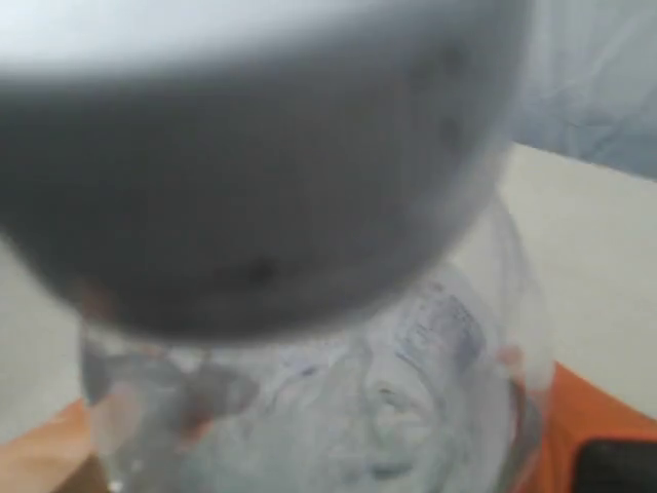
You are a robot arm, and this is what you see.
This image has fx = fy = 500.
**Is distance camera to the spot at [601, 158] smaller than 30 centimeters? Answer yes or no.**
No

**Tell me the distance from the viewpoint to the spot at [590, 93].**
61.3 centimeters

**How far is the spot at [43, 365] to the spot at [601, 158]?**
66.3 centimeters

